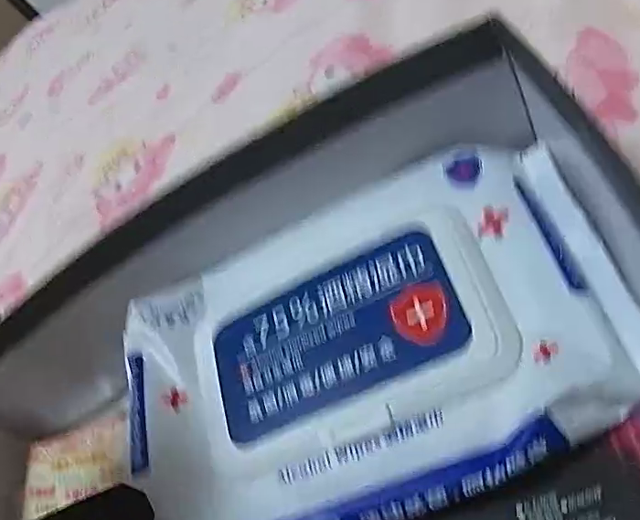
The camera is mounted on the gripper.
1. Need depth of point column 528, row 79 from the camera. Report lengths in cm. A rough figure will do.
roughly 14 centimetres
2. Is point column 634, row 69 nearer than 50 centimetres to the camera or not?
yes
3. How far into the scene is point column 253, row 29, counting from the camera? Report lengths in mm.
roughly 430 millimetres
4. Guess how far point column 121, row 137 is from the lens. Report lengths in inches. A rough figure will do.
roughly 18 inches
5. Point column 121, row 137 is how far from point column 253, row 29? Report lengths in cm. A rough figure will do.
roughly 14 centimetres
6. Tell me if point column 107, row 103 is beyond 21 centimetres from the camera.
yes
